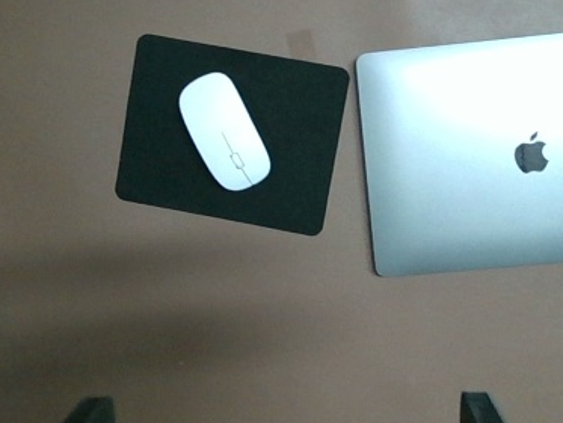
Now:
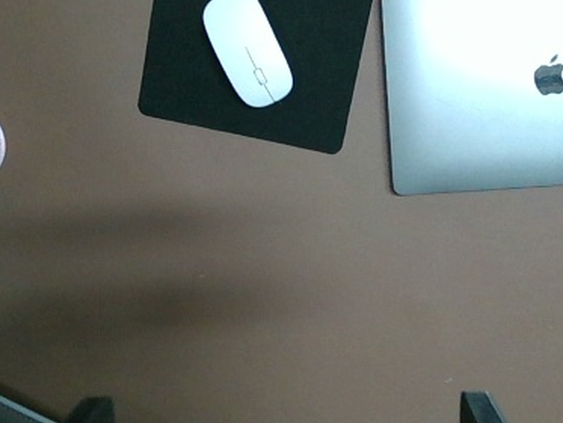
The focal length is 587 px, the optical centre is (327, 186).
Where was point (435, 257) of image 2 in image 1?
[421, 340]
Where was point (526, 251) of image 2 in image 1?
[515, 332]
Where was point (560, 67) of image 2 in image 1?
[541, 144]
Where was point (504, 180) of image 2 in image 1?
[489, 259]
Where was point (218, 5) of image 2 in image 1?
[194, 90]
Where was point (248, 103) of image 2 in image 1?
[225, 187]
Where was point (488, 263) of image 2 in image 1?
[476, 345]
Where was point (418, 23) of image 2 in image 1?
[396, 104]
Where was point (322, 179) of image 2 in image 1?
[303, 261]
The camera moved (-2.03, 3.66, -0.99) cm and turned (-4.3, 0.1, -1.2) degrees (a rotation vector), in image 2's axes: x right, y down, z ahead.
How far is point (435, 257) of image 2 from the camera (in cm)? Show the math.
Match in image 1: (421, 340)
Lens distortion: small
Without the rotation = (421, 340) rotated by (4.3, -0.1, 1.2) degrees = (416, 296)
Disparity in y = 296 - 257 = 39 px
Pixels from centre = 296 - 186 = 110 px
Depth = (focal length * move down - pixels from centre * move ahead) / disparity = (587 * 3.66 - 110 * (-0.99)) / 39 = (2148.42 - (-108.9)) / 39 = 2257.32 / 39 = 57.9 cm
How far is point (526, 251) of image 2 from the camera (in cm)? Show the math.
Match in image 1: (515, 332)
Lens distortion: small
Without the rotation = (515, 332) rotated by (4.3, -0.1, 1.2) degrees = (508, 290)
Disparity in y = 290 - 251 = 39 px
Pixels from centre = 290 - 186 = 104 px
Depth = (focal length * move down - pixels from centre * move ahead) / disparity = (587 * 3.66 - 104 * (-0.99)) / 39 = (2148.42 - (-102.96)) / 39 = 2251.38 / 39 = 57.7 cm
